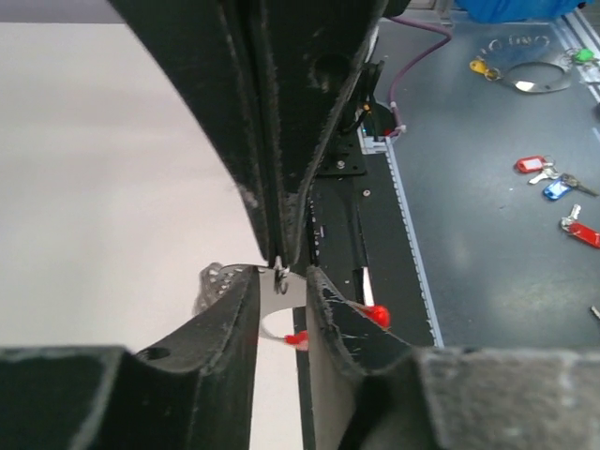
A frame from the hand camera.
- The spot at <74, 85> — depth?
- Its depth is about 60.4 cm.
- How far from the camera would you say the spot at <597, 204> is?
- Looks like 57.0 cm.
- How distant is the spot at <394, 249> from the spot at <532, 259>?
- 17.7 cm or so.
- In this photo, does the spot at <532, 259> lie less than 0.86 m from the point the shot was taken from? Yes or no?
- Yes
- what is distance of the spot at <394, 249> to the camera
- It's about 50.3 cm away.
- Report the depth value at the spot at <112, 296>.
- 44.6 cm.
